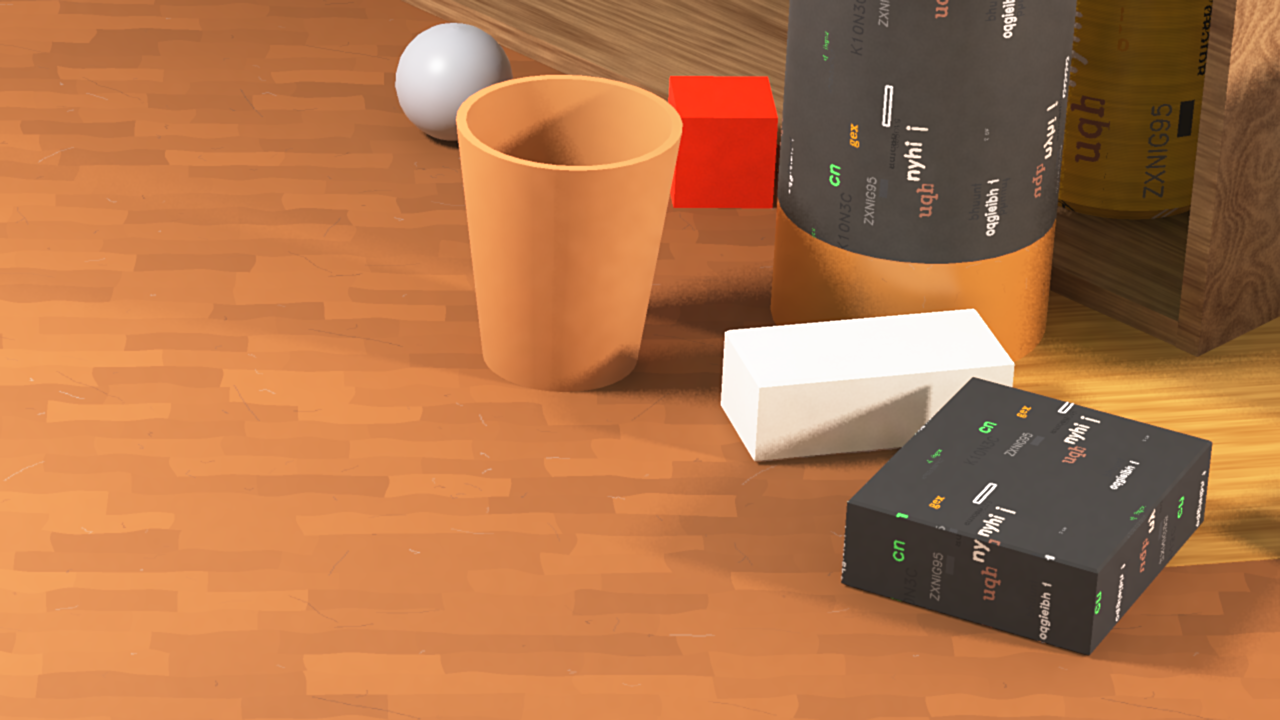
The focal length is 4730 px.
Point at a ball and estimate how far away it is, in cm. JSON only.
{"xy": [447, 75], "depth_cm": 158.5}
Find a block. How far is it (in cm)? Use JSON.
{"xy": [852, 380], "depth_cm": 141.3}
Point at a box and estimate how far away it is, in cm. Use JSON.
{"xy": [1027, 514], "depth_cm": 134.0}
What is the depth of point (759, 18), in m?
1.691
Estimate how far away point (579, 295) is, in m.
1.433
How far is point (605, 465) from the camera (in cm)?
141.3
